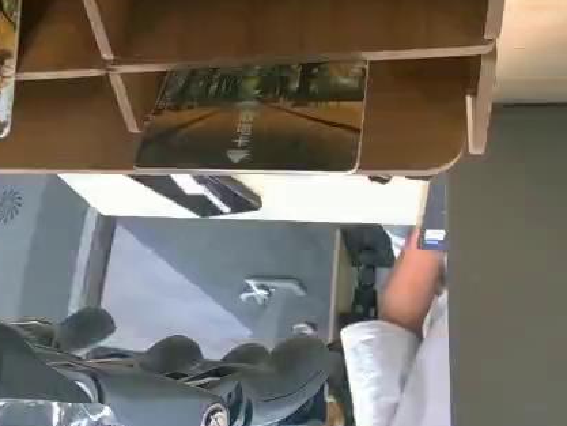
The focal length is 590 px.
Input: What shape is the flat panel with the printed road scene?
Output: Rectangular with rounded corners
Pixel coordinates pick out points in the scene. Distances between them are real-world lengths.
Input: Distance, pixel <318, 90> to pixel <560, 215>? Tell me briefly.
Output: roughly 218 millimeters
Input: What depth does the camera see the spot located at <250, 115> at? Tell me briefly.
Output: About 143 millimeters from the camera.
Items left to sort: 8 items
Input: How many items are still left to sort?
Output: 8 items
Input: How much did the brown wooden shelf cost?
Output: I can't tell the shelf's price from the photo.
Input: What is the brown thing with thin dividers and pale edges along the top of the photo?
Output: It is a wooden shelf or rack with compartments.
Input: In three-dimensional space, how far apart are the spot located at <250, 115> and the wooden rack located at <426, 42>? Tell me briefly.
Output: Close to 45 millimeters.
Input: So how far away from us is pixel <324, 49> in this picture? Tell me briefly.
Output: The depth is 150 millimeters.
